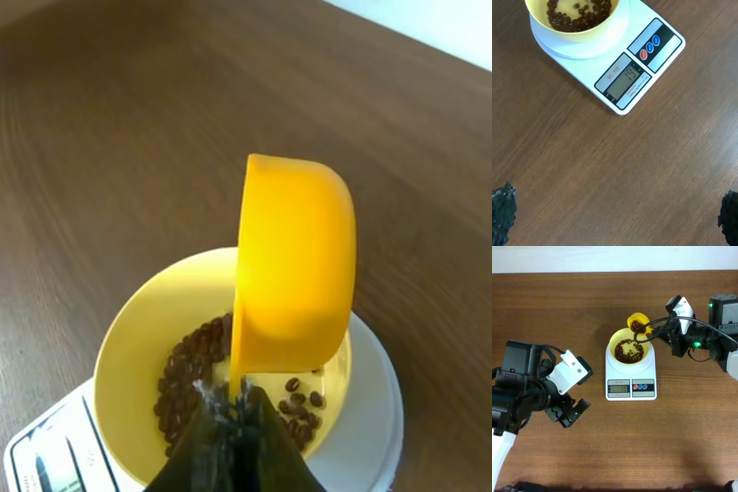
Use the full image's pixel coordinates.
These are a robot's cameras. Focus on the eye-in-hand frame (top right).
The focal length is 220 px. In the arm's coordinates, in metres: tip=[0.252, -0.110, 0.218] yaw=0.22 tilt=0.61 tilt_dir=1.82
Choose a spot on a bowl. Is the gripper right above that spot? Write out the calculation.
Bowl: pixel (573, 34)
Where the gripper would land: (623, 170)
Error right in the image ≈ -0.060 m
Error up in the image ≈ 0.162 m
Image right, in the arm's axes = (cos(yaw), sin(yaw)) = (cos(0.22), sin(0.22)) = (0.976, 0.218)
Image up, in the arm's axes = (-sin(yaw), cos(yaw)) = (-0.218, 0.976)
Move = error right * image right + error up * image up = -0.060 * (0.976, 0.218) + 0.162 * (-0.218, 0.976) = (-0.094, 0.145) m
New position = tip + move = (0.252, -0.110) + (-0.094, 0.145) = (0.158, 0.035) m
Distance to move = sqrt((-0.094)^2 + 0.145^2) = 0.173 m
Lined up (within 0.02 m)? 0.173 >= 0.02, so no
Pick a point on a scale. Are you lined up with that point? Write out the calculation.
Scale: pixel (629, 75)
Where the gripper would land: (623, 170)
Error right in the image ≈ 0.007 m
Error up in the image ≈ 0.135 m
Image right, in the arm's axes = (cos(yaw), sin(yaw)) = (cos(0.22), sin(0.22)) = (0.976, 0.218)
Image up, in the arm's axes = (-sin(yaw), cos(yaw)) = (-0.218, 0.976)
Move = error right * image right + error up * image up = 0.007 * (0.976, 0.218) + 0.135 * (-0.218, 0.976) = (-0.023, 0.133) m
New position = tip + move = (0.252, -0.110) + (-0.023, 0.133) = (0.229, 0.023) m
Distance to move = sqrt((-0.023)^2 + 0.133^2) = 0.135 m
Lined up (within 0.02 m)? 0.135 >= 0.02, so no
